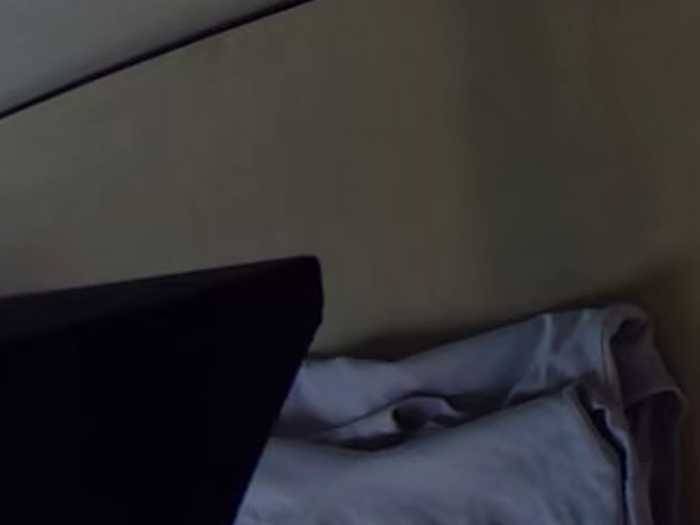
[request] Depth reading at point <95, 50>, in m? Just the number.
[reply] 0.610
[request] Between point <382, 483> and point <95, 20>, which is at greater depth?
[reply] point <95, 20>
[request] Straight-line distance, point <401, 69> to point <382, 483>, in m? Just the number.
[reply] 0.244
